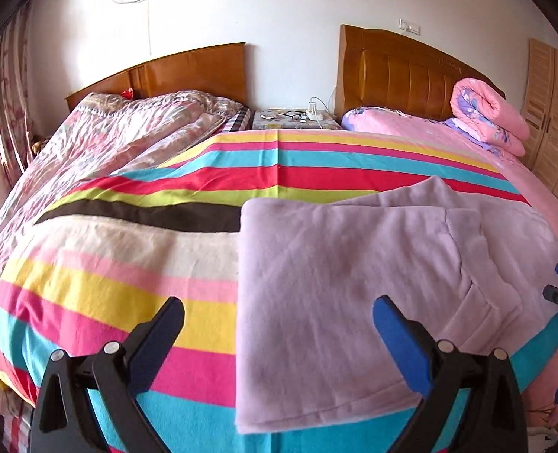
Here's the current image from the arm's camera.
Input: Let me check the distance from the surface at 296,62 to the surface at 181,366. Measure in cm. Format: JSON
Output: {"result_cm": 161.3}
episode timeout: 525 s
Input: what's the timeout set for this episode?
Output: The episode timeout is 525 s.
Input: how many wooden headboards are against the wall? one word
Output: Two
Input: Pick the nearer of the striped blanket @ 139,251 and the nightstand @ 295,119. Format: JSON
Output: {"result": "striped blanket"}
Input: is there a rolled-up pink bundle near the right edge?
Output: Yes, at the back right
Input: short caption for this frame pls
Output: Folded lavender garment on striped bedding
